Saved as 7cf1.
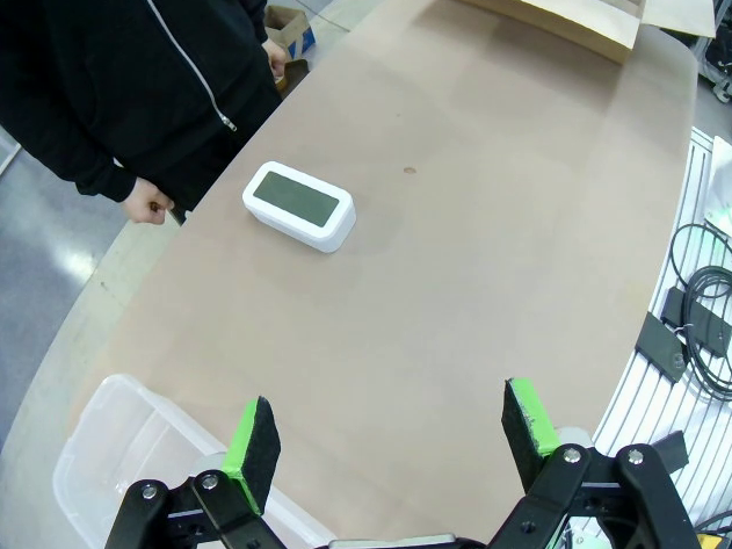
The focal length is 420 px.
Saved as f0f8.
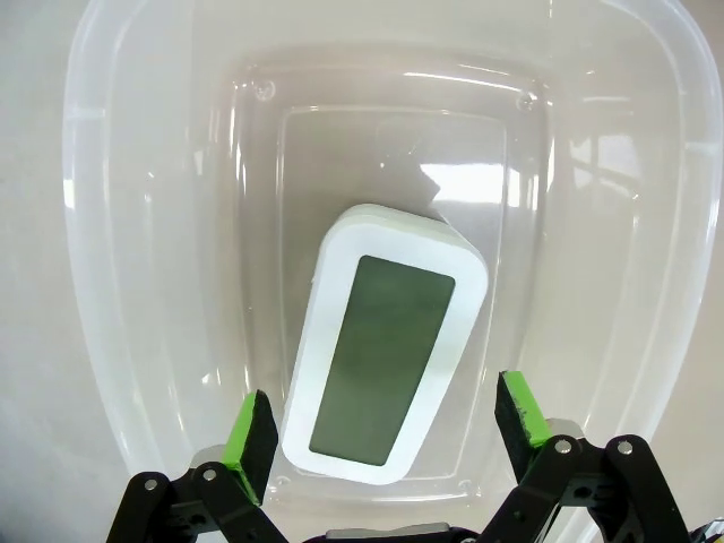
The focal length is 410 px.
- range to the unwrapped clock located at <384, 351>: 17.9 centimetres
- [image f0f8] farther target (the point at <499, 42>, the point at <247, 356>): the point at <247, 356>
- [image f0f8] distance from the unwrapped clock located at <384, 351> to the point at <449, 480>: 15.6 centimetres
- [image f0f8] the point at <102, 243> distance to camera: 21.9 centimetres
